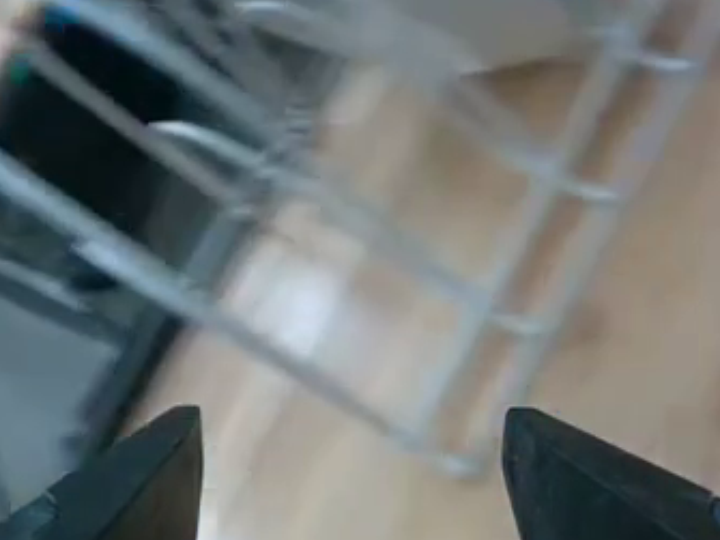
**What's the depth of point (703, 392) in this frame?**
273 mm

**What distance is point (123, 332) from the camera at?**
2099 mm

**Point (491, 330) vs point (605, 433): is the first one nearer the camera?**
No

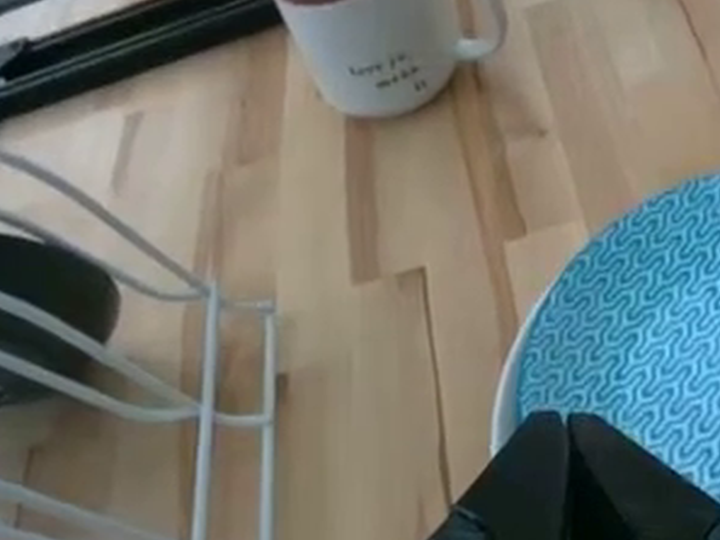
**What's the depth of point (226, 78) in this frame?**
613 mm

**What distance is point (372, 316) from the camera at?**
418 mm

**Point (275, 313) vs point (595, 386): is the first one nearer the camera?**
No

